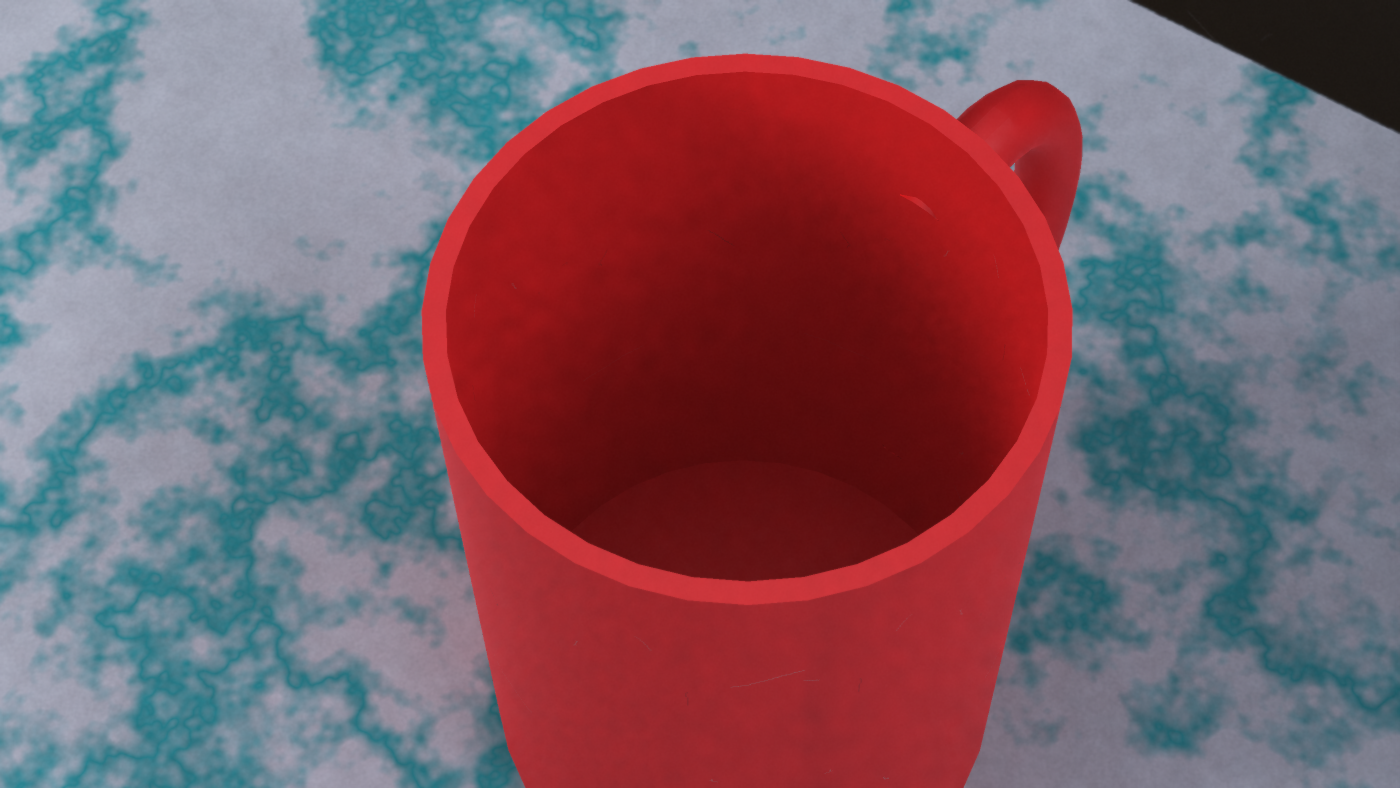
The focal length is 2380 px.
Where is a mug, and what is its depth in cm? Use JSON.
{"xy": [753, 419], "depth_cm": 39.0}
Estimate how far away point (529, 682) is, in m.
0.32
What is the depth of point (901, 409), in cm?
36.9
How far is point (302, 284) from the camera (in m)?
0.43
